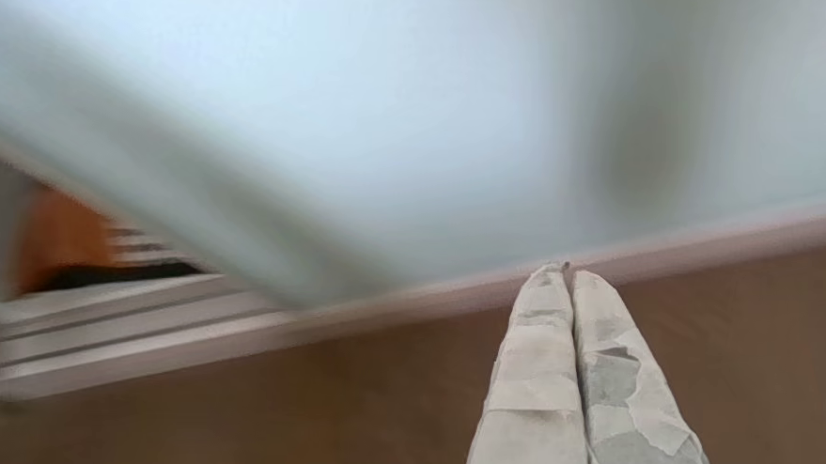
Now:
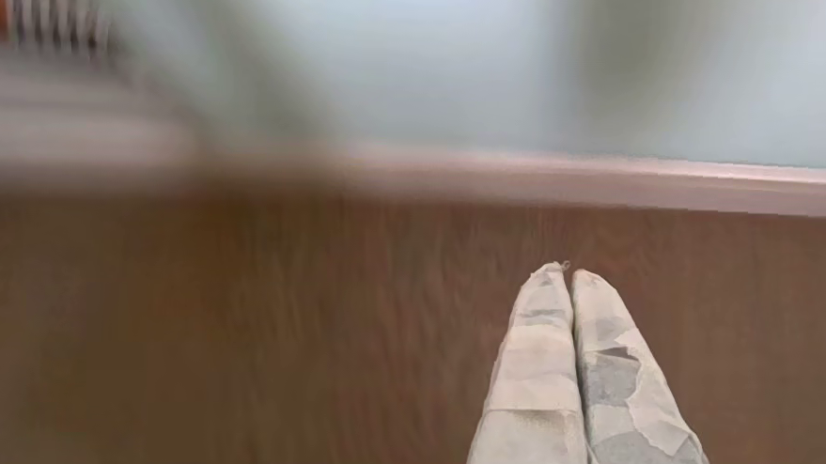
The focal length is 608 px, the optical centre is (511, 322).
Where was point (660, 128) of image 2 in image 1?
[692, 201]
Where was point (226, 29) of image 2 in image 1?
[289, 231]
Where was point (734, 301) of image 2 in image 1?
[808, 336]
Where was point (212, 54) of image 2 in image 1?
[282, 249]
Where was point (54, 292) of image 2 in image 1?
out of view
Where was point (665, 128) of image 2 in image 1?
[697, 200]
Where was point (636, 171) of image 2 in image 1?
[680, 238]
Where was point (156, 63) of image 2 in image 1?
[238, 267]
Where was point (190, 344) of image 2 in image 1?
out of view
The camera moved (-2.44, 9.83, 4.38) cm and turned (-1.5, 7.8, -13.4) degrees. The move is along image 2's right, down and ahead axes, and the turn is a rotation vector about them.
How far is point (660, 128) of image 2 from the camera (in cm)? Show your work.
Match in image 1: (692, 201)
Lens distortion: small
Corrected for the turn = (692, 201) rotated by (1.5, -7.8, 13.4) degrees = (630, 223)
Parallax in y = 223 - 128 = 95 px
Pixels from centre = 223 - 322 = -99 px
Depth = (focal length × move down - pixels from centre × move ahead) / parallax = (608 × 9.83 - (-99) × 4.38) / 95 = (5976.64 - (-433.62)) / 95 = 6410.26 / 95 = 67.5 cm
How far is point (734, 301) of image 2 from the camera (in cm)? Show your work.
Match in image 1: (808, 336)
Lens distortion: small
Corrected for the turn = (808, 336) rotated by (1.5, -7.8, 13.4) degrees = (703, 375)
Parallax in y = 375 - 301 = 74 px
Pixels from centre = 375 - 322 = 53 px
Depth = (focal length × move down - pixels from centre × move ahead) / parallax = (608 × 9.83 - 53 × 4.38) / 74 = (5976.64 - 232.14) / 74 = 5744.5 / 74 = 77.6 cm
